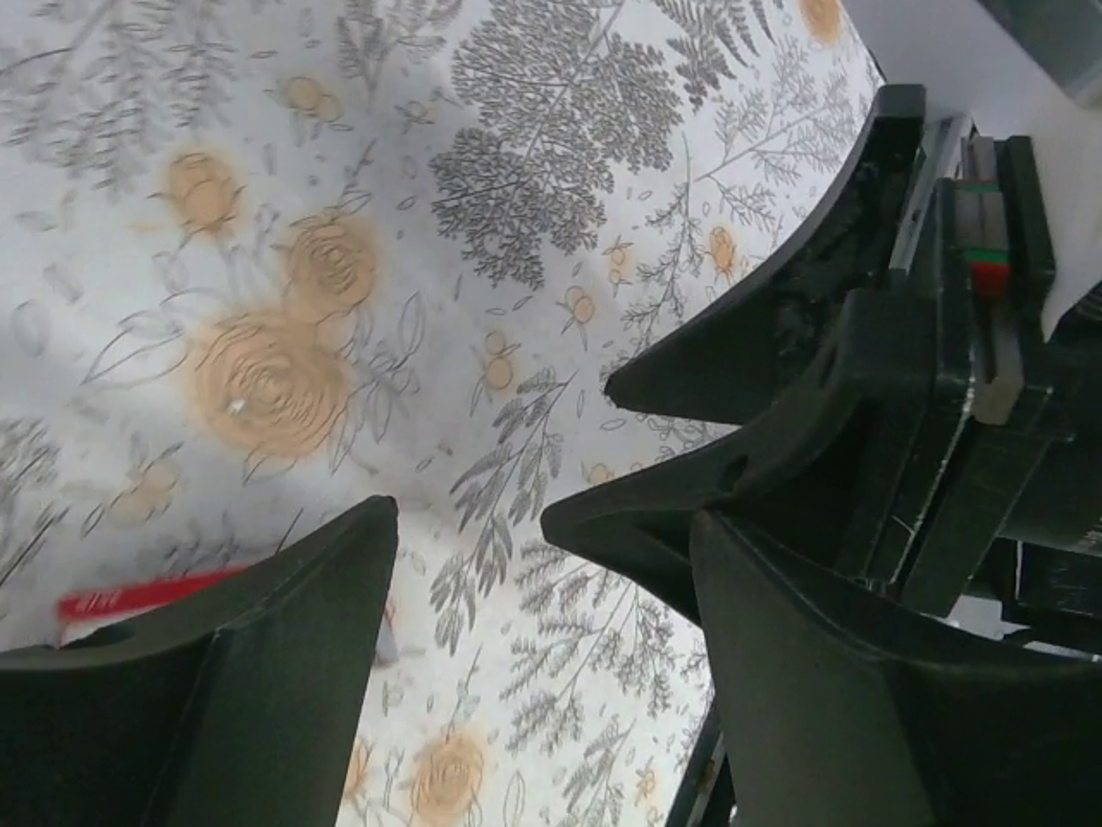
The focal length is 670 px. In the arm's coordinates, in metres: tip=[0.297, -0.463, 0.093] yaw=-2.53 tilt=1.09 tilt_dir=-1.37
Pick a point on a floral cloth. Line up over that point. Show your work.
Floral cloth: pixel (338, 250)
Where the gripper would land: (387, 495)
Error right in the picture ≈ -0.018 m
Error up in the picture ≈ 0.075 m
Picture right, in the arm's axes = (cos(yaw), sin(yaw)) = (cos(-2.53), sin(-2.53)) = (-0.819, -0.574)
Picture up, in the arm's axes = (-sin(yaw), cos(yaw)) = (0.574, -0.819)
Move = error right × picture right + error up × picture up = -0.018 × (-0.819, -0.574) + 0.075 × (0.574, -0.819) = (0.058, -0.051) m
Goal = tip + move = (0.297, -0.463) + (0.058, -0.051) = (0.355, -0.514) m
Distance to move = √(0.058² + (-0.051)²) = 0.077 m
Lined up before the move (within 0.02 m)? 0.077 ≥ 0.02, so no
